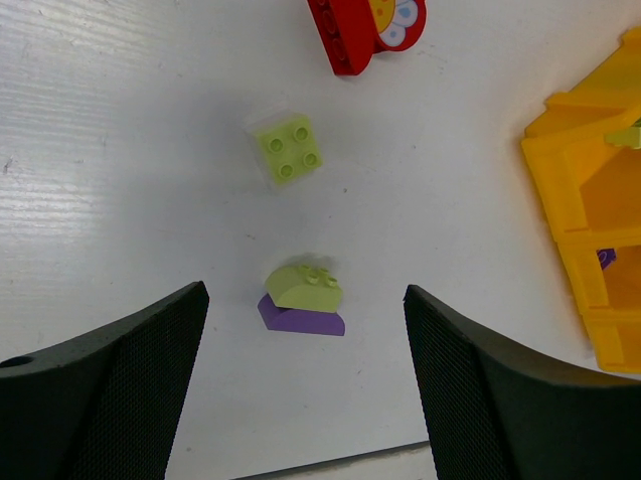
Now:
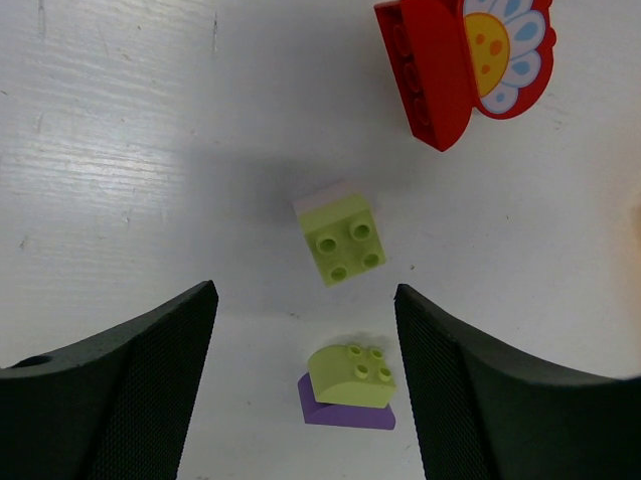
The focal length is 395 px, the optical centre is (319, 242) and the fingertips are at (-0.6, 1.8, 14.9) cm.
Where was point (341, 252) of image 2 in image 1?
[287, 151]
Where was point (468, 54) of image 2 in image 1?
[366, 0]
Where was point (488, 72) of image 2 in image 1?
[382, 14]
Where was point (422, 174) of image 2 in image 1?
[342, 106]
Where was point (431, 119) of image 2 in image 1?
[345, 48]
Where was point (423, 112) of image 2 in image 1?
[339, 49]
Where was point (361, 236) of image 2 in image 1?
[302, 138]
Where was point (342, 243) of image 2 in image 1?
[287, 143]
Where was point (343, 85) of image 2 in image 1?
[277, 30]
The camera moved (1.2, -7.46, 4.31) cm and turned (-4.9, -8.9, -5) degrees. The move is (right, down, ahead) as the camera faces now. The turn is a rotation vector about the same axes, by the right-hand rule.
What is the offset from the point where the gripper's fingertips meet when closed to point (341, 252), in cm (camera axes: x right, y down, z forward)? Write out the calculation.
Same point in image 1: (287, 151)
Lens distortion: small
Without the rotation = (287, 151) rotated by (4.9, 8.9, 5) degrees = (358, 115)
Disparity in y = 115 - 252 = -137 px
Pixels from centre = 115 - 242 = -127 px
Depth = (focal length * move down - pixels from centre * move ahead) / disparity = (395 * (-7.46) - (-127) * 4.31) / (-137) = (-2946.7 - (-547.37)) / (-137) = -2399.33 / (-137) = 17.5 cm
Right of the camera = (x - centre x) * depth / focal length = (341 - 319) * 17.5 / 395 = 1.0 cm
Down from the camera = (y - centre y) * depth / focal length = (252 - 242) * 17.5 / 395 = 0.4 cm
From the fingertips = (right, down, depth) - fingertips = (1.0, 0.4, 17.5) - (-0.6, 1.8, 14.9) = (1.6, -1.4, 2.6) cm
Between the fingers? no
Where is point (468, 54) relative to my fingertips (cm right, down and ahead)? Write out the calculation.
Same point in image 1: (366, 0)
Lens distortion: small
Without the rotation = (366, 0) rotated by (4.9, 8.9, 5) degrees = (460, -51)
Disparity in y = -51 - 54 = -105 px
Pixels from centre = -51 - 242 = -293 px
Depth = (focal length * move down - pixels from centre * move ahead) / disparity = (395 * (-7.46) - (-293) * 4.31) / (-105) = (-2946.7 - (-1262.83)) / (-105) = -1683.87 / (-105) = 16.0 cm
Right of the camera = (x - centre x) * depth / focal length = (468 - 319) * 16.0 / 395 = 6.0 cm
Down from the camera = (y - centre y) * depth / focal length = (54 - 242) * 16.0 / 395 = -7.6 cm
From the fingertips = (right, down, depth) - fingertips = (6.0, -7.6, 16.0) - (-0.6, 1.8, 14.9) = (6.6, -9.4, 1.1) cm
Between the fingers? no
